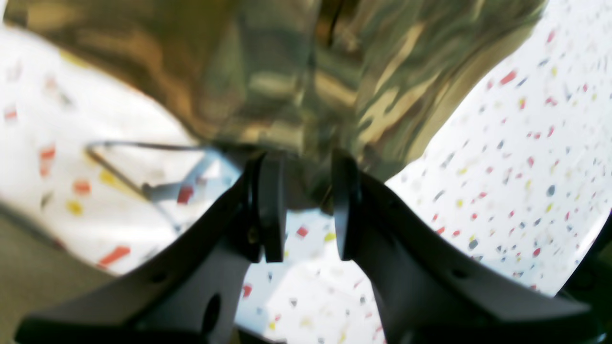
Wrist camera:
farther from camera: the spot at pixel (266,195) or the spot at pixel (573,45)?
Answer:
Between the spot at pixel (266,195) and the spot at pixel (573,45), the object deeper in the scene is the spot at pixel (573,45).
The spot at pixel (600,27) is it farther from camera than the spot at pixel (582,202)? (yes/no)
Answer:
No.
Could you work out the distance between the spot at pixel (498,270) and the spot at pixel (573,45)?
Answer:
A straight line from the spot at pixel (498,270) to the spot at pixel (573,45) would be 25.4 centimeters long.
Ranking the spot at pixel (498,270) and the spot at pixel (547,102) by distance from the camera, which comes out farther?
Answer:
Between the spot at pixel (498,270) and the spot at pixel (547,102), the more distant from the lens is the spot at pixel (498,270).
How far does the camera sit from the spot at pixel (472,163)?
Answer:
Seen from the camera, the spot at pixel (472,163) lies at a depth of 24.6 centimeters.
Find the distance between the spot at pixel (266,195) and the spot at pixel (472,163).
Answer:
The spot at pixel (472,163) lies at a distance from the spot at pixel (266,195) of about 23.3 centimeters.
